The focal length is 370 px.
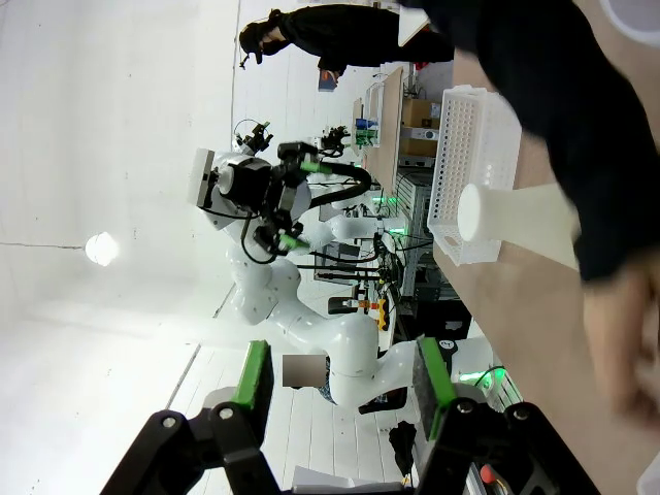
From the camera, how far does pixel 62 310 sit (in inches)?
143.23

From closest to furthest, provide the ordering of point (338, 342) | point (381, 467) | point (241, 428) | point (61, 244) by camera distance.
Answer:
point (241, 428), point (338, 342), point (381, 467), point (61, 244)

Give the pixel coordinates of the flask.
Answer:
[521,226]

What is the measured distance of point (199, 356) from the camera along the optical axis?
11.623ft

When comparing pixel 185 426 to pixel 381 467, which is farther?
pixel 381 467

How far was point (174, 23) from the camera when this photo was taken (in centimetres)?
341.0

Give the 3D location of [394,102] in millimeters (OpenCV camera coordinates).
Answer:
(285, -703, 1607)

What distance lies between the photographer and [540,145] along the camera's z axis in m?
0.453

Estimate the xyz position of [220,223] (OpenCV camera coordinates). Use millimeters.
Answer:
(-172, -48, 548)

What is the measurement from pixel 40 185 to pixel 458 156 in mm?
4723

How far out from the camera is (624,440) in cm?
24.7

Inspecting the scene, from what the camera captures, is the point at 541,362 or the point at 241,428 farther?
the point at 541,362

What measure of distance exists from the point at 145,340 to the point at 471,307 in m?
3.784

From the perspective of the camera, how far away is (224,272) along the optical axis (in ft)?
15.720

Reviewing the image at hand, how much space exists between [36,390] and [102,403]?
0.746 metres

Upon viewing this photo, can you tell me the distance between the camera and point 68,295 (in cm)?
393.5

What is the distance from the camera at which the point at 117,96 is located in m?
3.622

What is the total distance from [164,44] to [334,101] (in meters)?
2.132
